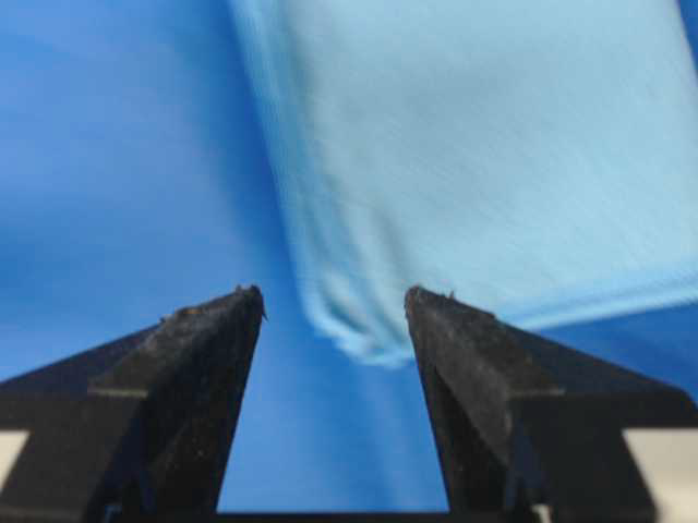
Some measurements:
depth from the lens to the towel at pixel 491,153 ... 25 cm
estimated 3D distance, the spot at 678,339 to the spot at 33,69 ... 27 cm
